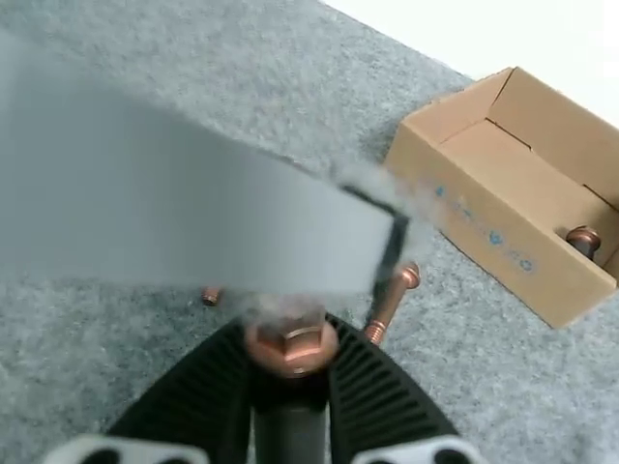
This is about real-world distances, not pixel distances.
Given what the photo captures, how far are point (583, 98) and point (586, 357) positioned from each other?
0.821 feet

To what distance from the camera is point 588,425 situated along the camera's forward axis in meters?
0.222

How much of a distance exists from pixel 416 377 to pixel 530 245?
0.321 feet

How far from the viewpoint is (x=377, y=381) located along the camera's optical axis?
0.090 m

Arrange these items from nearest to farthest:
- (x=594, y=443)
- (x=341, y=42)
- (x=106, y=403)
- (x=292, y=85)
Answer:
(x=106, y=403) < (x=594, y=443) < (x=292, y=85) < (x=341, y=42)

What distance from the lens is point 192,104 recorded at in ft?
1.044

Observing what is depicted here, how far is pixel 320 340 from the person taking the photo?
9.5cm

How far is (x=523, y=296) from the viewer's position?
26.2 centimetres

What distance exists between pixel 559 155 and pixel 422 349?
222 millimetres

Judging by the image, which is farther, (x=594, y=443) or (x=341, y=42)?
(x=341, y=42)

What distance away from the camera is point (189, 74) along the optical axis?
34.1 centimetres

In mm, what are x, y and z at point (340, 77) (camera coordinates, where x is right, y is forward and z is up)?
(17, 385, 136)

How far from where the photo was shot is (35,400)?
180mm

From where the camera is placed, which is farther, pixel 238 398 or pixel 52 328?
pixel 52 328

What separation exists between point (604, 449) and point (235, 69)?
35.2 centimetres

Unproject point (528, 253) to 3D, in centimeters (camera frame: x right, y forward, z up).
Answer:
(11.7, 24.6, -1.2)

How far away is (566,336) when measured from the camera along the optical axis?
25.5cm

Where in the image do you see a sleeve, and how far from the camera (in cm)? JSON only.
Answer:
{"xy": [291, 351], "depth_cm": 9.1}
